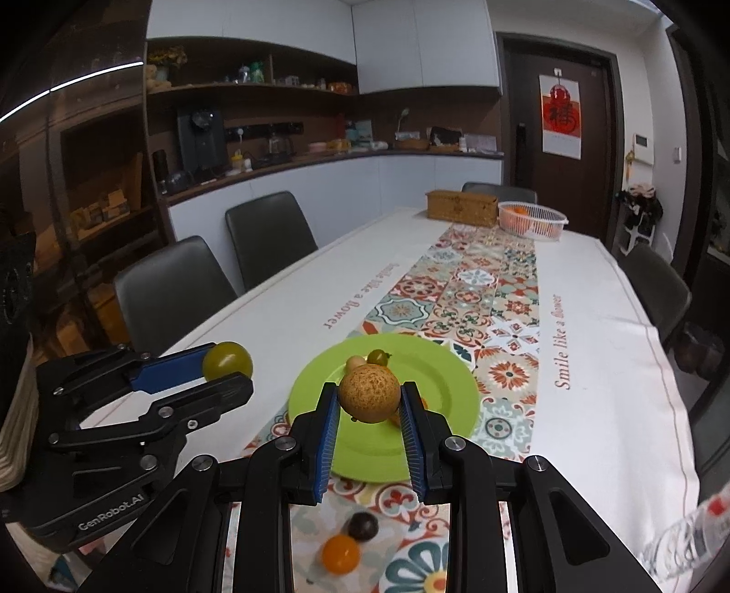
more distant: point (482, 377) or point (359, 76): point (359, 76)
point (482, 377) → point (388, 222) length: 753 millimetres
point (388, 222) depth estimate: 966 millimetres
viewer distance to point (226, 483): 60 millimetres
point (440, 297)/point (461, 339) farther from lens: point (440, 297)
